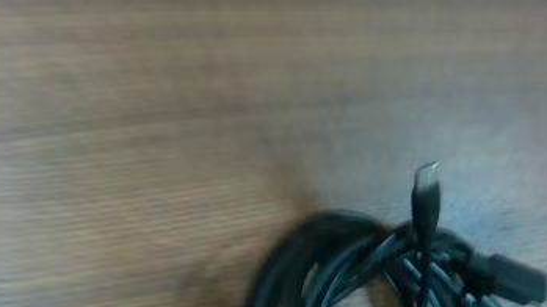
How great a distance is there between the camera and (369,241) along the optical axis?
0.188 meters

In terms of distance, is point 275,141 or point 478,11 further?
point 478,11

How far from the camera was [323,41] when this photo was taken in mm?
211

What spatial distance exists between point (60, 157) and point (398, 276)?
13.3 centimetres

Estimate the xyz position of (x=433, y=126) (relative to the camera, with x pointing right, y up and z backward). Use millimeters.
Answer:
(69, 12, -224)

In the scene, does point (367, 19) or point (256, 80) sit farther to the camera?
point (367, 19)

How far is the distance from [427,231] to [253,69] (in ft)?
0.289

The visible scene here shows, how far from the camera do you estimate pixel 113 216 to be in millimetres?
174

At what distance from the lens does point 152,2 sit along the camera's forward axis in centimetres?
18.8

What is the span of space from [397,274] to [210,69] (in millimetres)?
107

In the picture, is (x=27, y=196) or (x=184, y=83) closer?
(x=27, y=196)

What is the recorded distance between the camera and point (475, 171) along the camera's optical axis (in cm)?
23.0

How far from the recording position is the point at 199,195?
185 mm

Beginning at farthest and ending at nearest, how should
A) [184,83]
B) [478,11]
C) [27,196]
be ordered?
1. [478,11]
2. [184,83]
3. [27,196]

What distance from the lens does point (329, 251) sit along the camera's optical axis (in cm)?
18.4

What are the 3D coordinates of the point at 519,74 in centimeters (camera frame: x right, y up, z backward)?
(11.6, 3.7, -24.5)

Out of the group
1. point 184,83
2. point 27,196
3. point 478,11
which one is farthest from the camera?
point 478,11

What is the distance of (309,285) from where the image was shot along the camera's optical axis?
0.179m

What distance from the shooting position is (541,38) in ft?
0.828

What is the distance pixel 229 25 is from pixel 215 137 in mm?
44

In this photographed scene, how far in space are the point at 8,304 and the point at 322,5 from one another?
16.1cm

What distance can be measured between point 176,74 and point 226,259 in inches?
2.78

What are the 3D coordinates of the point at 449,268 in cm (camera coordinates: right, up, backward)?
(6.8, -4.5, -19.7)
